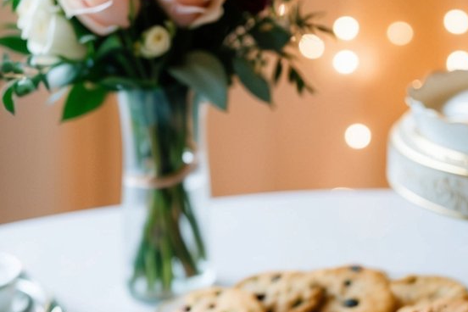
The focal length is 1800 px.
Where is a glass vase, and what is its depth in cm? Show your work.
Location: (165, 191)
Edges: (163, 86), (167, 296)
Span in the image = sqrt((167 - 163)^2 + (296 - 86)^2) = 210 px
True span: about 18.4 cm
Distance = focal length * true span / span in the image = 1800 * 18.4 / 210 = 157.7 cm
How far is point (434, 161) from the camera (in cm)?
154.6
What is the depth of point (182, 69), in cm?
149.5
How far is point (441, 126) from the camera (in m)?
1.544
